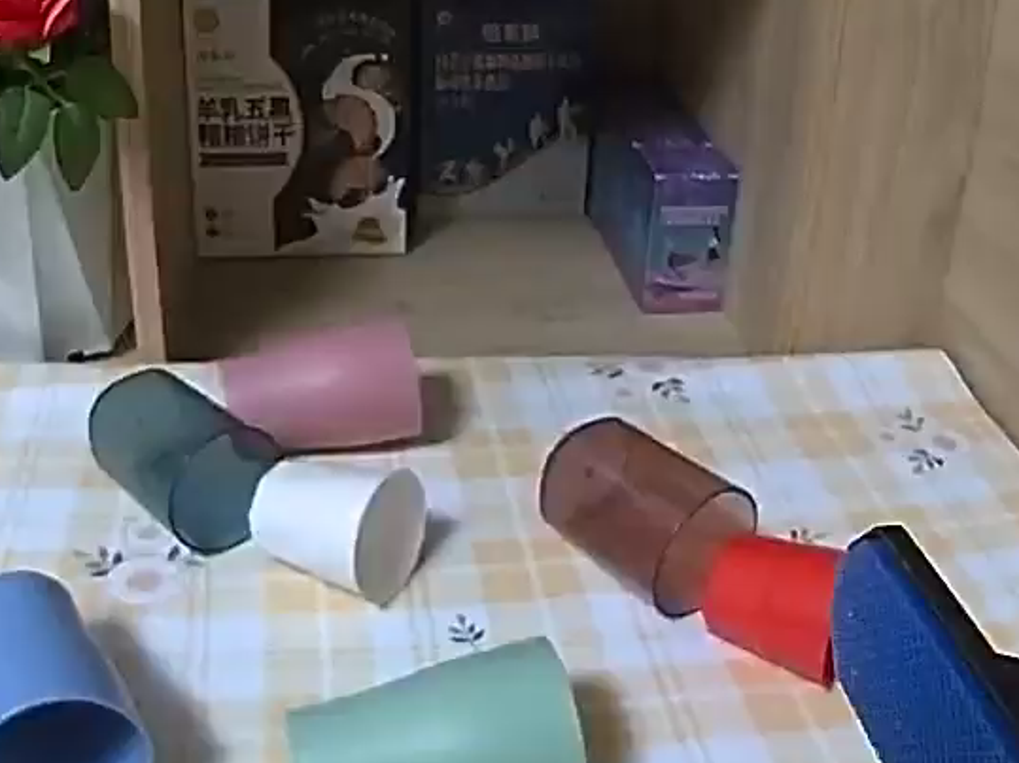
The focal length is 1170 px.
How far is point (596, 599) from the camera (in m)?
0.54
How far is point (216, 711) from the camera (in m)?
0.47
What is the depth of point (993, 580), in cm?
54.1
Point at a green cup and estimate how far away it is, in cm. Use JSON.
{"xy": [458, 748], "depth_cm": 39.1}
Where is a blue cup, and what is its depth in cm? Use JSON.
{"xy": [57, 741], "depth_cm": 43.1}
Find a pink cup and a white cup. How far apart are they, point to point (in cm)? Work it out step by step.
Pink cup: at (320, 391), depth: about 63.1 cm
White cup: at (352, 527), depth: about 51.4 cm
Offset across the image: about 5.2 cm
Depth offset = 63.1 - 51.4 = 11.7 cm
Distance = sqrt(offset across the image^2 + depth offset^2) = sqrt(5.2^2 + 11.7^2) = 12.8 cm
